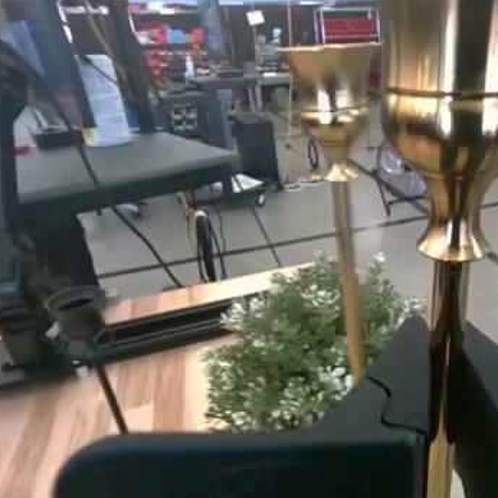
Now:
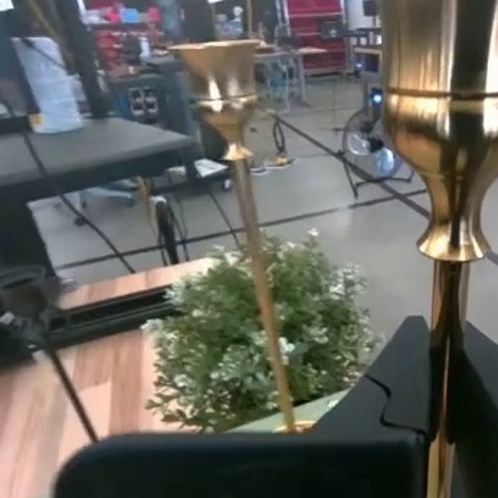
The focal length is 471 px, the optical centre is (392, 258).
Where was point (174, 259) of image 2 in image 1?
[211, 271]
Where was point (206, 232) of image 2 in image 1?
[242, 246]
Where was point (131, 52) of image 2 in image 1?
[176, 70]
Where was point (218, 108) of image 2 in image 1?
[325, 121]
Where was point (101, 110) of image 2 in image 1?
[149, 125]
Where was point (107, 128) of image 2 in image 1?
[154, 143]
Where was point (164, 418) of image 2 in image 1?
hidden
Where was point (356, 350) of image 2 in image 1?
hidden
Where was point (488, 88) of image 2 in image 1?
moved
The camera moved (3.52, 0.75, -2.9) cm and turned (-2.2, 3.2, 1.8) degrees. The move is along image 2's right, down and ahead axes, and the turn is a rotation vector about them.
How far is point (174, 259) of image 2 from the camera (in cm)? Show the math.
In image 1: (211, 271)
Lens distortion: small
With the camera's turn undone = (211, 271) rotated by (2.2, -3.2, -1.8) degrees = (180, 259)
Shift in x = 180 − 174 = 6 px, too small to triangulate
Depth by eye ≈ 150.5 cm
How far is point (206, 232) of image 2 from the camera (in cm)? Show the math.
In image 1: (242, 246)
Lens distortion: small
With the camera's turn undone = (242, 246) rotated by (2.2, -3.2, -1.8) degrees = (212, 233)
Shift in x = 212 − 206 = 6 px, too small to triangulate
Depth by eye ≈ 296.6 cm
